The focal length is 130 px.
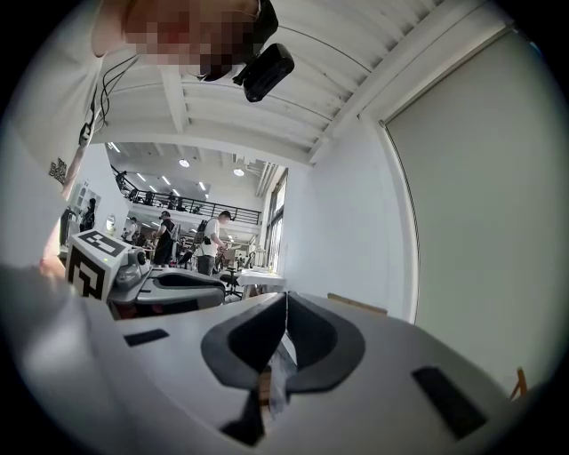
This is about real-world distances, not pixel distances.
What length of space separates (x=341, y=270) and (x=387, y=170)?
87.9 centimetres

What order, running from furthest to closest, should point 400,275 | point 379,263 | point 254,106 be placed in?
1. point 254,106
2. point 379,263
3. point 400,275

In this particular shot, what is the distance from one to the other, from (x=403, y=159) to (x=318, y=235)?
1.154 meters

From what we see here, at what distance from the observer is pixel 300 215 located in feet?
7.476

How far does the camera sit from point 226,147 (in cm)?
167.5

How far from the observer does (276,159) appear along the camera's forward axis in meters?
1.917

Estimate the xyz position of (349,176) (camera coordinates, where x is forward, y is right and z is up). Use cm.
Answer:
(118.4, 62.2, 49.1)

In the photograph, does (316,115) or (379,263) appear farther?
(316,115)

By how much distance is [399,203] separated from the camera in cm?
69.0

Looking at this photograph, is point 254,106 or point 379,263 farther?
point 254,106

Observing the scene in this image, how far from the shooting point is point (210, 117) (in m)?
1.424

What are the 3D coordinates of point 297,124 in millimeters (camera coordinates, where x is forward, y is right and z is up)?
(1557, 160, 1384)

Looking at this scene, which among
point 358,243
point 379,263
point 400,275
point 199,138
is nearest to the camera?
point 400,275

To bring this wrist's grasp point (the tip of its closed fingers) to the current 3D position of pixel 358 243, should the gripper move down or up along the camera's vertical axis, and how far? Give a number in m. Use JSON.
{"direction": "down", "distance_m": 0.079}

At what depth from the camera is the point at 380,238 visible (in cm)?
78.2

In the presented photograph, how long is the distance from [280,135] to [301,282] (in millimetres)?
2135

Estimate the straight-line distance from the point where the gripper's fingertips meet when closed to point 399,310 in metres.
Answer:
0.868

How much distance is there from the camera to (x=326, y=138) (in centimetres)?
146.6

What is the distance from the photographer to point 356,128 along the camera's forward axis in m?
1.113

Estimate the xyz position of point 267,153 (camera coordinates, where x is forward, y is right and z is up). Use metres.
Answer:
(1.793, -0.266, 1.069)

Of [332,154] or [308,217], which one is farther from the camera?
[308,217]

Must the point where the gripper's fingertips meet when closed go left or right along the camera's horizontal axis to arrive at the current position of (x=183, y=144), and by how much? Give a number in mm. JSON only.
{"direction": "left", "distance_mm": 1534}

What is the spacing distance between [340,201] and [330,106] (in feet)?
3.927

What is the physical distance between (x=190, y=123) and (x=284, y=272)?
3.027 m

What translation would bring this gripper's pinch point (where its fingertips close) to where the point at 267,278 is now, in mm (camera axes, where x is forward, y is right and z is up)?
(1633, -241, -645)

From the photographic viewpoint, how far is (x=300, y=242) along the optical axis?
209.0 centimetres

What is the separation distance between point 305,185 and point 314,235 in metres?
1.026
